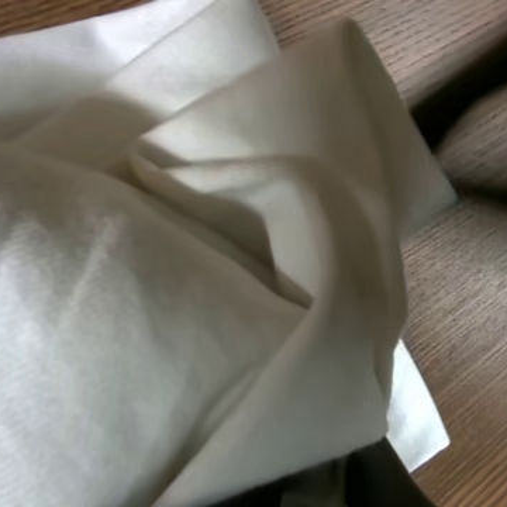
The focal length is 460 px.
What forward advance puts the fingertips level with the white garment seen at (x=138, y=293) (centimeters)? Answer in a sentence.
Along the gripper's pointing direction, the white garment seen at (x=138, y=293) lies ahead of the fingertips by 0.9 centimeters.
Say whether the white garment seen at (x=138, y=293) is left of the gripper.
yes
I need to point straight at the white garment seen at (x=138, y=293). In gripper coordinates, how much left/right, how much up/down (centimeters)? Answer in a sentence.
In the end effector's frame, pointing the fingers straight at the white garment seen at (x=138, y=293) calls for a shift of 3.6 centimeters to the left and 2.4 centimeters up.
